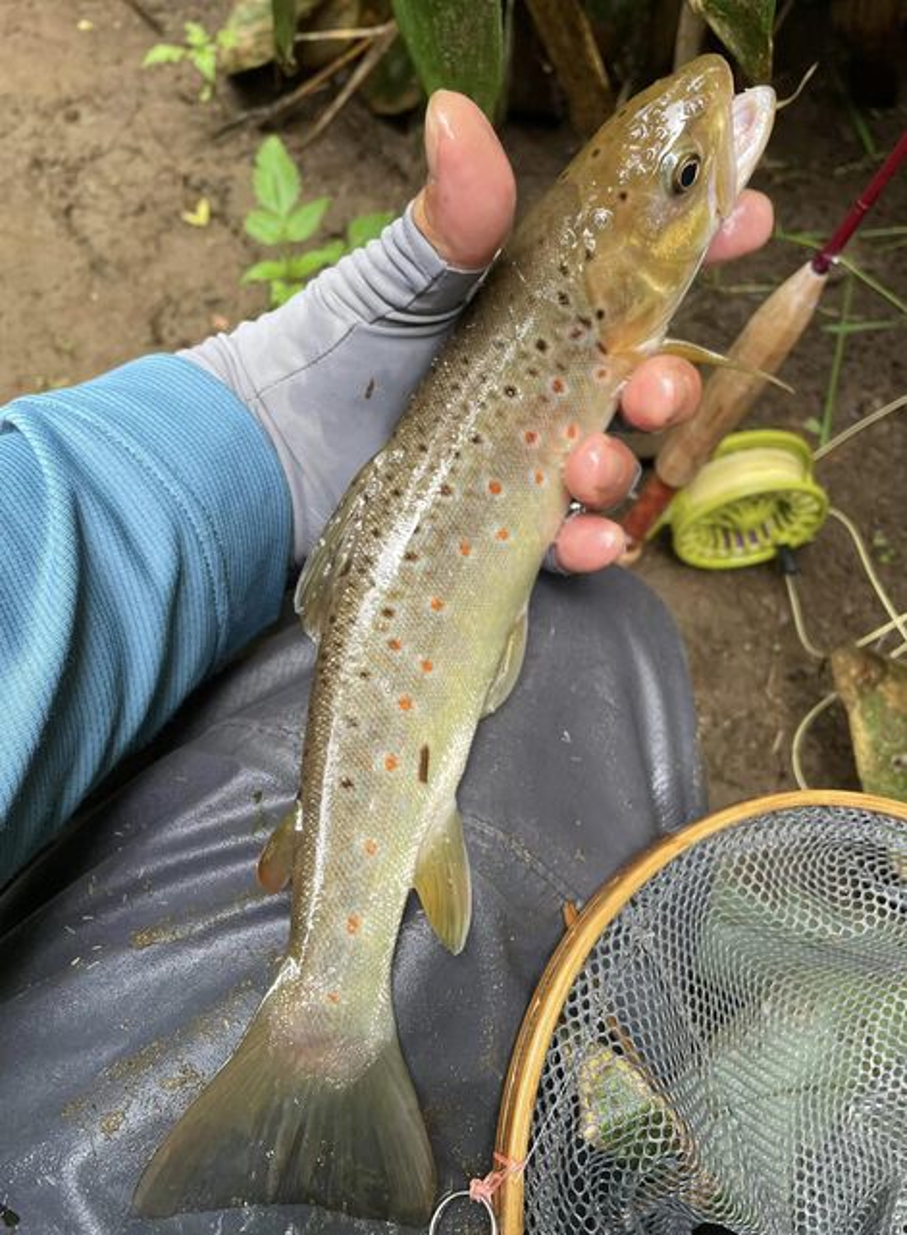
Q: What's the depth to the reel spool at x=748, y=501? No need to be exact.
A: Approx. 53cm
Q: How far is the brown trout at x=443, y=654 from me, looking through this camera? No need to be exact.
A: Approx. 38cm
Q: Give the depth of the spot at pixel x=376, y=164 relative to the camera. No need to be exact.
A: Approx. 66cm
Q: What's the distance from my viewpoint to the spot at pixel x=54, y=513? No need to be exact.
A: Approx. 36cm
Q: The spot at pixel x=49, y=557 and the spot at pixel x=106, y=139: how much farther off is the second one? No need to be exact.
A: Approx. 31cm
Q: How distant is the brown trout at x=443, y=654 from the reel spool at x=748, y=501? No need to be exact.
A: Approx. 19cm
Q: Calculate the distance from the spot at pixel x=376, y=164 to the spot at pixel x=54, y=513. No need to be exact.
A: Approx. 35cm
